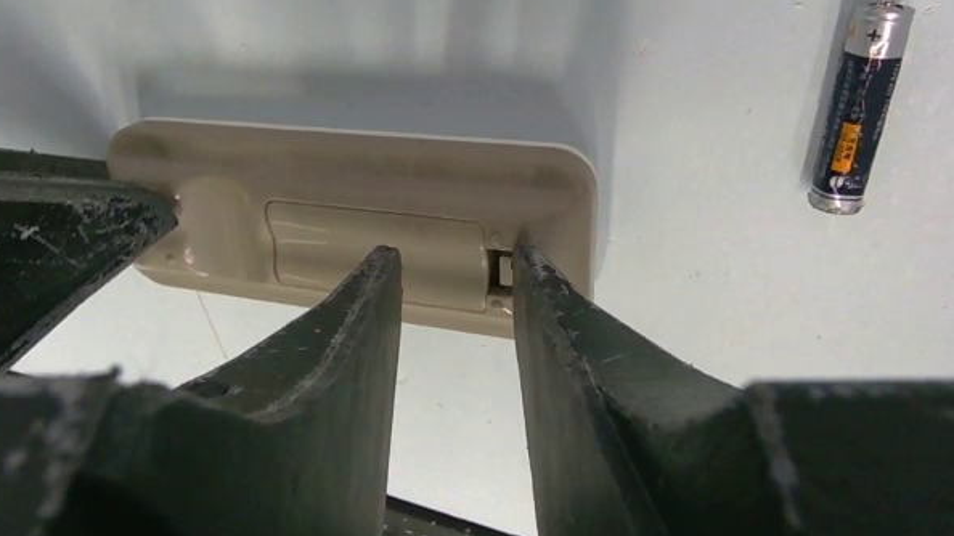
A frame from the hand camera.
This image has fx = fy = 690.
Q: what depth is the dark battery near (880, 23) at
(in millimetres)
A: It's about 127 mm away.
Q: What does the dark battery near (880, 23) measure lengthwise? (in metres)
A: Roughly 0.043 m at its longest.
